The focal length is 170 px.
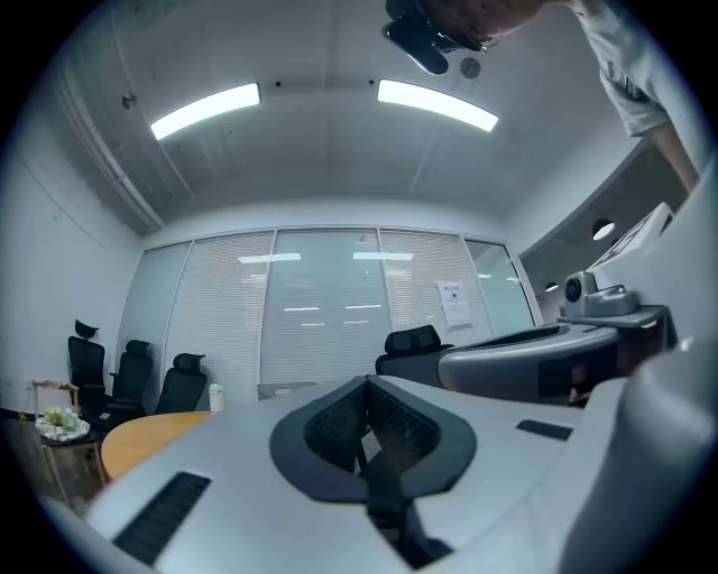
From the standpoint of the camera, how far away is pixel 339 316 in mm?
1359

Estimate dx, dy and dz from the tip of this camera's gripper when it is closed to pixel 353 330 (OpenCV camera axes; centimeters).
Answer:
(-7.3, 27.5, 121.8)

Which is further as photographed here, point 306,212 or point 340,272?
point 306,212

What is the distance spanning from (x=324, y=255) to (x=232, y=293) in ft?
3.056

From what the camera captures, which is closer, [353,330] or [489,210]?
[353,330]

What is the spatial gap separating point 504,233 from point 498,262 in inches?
26.03

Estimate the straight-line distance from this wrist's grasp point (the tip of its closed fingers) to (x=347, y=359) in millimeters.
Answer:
1230

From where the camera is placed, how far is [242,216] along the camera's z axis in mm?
1653

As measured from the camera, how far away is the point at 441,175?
2.035 m

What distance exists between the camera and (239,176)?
195.9 cm

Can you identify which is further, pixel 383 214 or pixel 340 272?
pixel 383 214

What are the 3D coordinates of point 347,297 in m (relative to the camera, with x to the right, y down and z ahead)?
(-0.126, 0.072, 1.431)

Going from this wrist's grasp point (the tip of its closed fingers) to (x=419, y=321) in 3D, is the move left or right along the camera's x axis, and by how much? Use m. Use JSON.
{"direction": "right", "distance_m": 0.489}

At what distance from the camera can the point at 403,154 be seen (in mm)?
2014

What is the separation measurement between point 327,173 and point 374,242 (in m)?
1.376

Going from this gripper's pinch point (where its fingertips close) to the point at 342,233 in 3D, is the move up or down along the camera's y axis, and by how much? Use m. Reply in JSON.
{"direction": "up", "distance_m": 0.635}

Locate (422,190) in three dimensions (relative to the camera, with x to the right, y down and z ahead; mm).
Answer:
(866, -1431, 2147)

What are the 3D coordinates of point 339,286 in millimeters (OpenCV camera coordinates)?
(-198, -25, 1462)

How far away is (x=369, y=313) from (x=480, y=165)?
2.720 m

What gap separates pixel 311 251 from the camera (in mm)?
1573

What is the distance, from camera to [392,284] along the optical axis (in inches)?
60.25

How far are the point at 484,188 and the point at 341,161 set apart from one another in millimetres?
2295

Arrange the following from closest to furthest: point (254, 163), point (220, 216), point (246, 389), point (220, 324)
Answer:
point (246, 389) < point (220, 324) < point (220, 216) < point (254, 163)

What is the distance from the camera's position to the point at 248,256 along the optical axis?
1480 mm

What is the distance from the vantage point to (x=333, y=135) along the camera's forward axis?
1720 millimetres

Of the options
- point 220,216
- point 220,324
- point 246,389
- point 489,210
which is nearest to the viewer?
point 246,389

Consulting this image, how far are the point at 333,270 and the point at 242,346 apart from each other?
1.014m
